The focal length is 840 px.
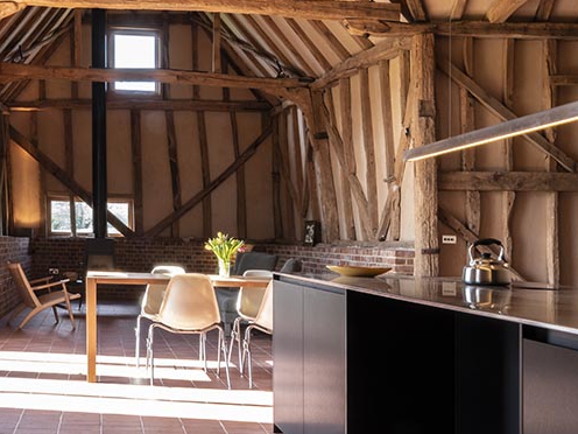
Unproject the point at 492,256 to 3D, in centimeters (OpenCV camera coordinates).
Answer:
(86, 17, 382)

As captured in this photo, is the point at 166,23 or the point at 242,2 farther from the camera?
the point at 166,23

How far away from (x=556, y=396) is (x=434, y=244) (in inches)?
262

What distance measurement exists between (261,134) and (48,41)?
406 centimetres

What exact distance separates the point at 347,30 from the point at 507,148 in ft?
7.08

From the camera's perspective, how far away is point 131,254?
14655mm

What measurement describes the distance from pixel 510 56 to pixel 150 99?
7.41 m

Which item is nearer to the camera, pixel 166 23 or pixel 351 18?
pixel 351 18

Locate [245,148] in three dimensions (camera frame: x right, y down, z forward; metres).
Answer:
(-0.81, -1.22, 15.02)

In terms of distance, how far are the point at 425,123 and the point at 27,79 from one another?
7.76m

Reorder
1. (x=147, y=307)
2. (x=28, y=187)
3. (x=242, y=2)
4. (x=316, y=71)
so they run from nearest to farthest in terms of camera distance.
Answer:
(x=147, y=307) → (x=242, y=2) → (x=316, y=71) → (x=28, y=187)

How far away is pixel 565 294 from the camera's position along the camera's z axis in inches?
123

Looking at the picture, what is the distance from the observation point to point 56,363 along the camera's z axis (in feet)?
22.5

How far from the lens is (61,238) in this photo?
14.4 m

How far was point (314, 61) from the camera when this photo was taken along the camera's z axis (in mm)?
11324

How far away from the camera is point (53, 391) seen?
5609mm

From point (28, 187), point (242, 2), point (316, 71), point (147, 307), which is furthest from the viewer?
point (28, 187)

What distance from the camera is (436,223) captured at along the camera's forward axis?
8545 mm

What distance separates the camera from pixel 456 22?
8.56 m

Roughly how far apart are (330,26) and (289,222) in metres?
4.92

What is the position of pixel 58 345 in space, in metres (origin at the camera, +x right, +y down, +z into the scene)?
(-2.26, 1.26, 7.95)

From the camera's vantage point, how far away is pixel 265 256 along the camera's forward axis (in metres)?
11.8

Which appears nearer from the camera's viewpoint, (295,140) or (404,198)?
(404,198)
